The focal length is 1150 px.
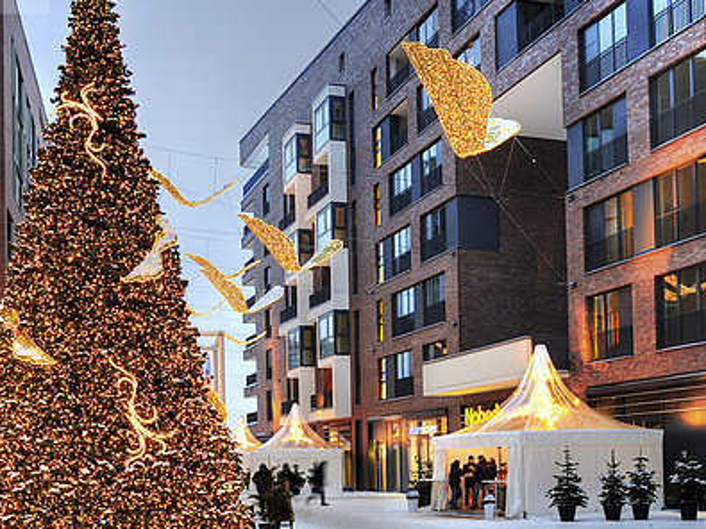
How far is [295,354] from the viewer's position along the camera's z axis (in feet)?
236

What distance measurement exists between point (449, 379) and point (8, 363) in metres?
31.7

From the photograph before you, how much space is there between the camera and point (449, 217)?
48464 millimetres

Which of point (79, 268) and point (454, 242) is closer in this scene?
point (79, 268)

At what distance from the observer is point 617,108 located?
36.5m

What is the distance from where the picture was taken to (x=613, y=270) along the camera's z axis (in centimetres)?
3642

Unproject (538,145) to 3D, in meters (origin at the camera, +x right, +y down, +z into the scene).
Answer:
(7.86, -5.03, 48.76)

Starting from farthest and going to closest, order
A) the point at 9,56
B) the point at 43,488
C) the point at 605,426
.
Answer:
1. the point at 9,56
2. the point at 605,426
3. the point at 43,488

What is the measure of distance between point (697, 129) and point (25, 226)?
21.0 meters

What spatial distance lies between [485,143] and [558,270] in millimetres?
31403

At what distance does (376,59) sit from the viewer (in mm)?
58270

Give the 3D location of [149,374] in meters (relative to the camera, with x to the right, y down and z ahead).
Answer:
(-3.02, 1.63, 16.96)

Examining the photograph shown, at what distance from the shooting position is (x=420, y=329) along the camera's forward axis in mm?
51866

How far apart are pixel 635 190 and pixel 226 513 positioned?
71.5 ft

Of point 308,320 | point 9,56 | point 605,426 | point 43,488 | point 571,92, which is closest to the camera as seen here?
point 43,488

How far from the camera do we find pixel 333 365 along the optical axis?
6268 centimetres

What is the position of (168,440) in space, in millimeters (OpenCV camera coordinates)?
(-2702, 2583, 16833)

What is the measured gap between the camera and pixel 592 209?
3818cm

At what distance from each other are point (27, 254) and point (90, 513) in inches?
155

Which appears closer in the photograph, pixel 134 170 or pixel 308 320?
pixel 134 170

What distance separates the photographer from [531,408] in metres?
30.2

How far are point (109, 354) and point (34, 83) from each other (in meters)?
49.5

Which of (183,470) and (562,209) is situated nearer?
(183,470)
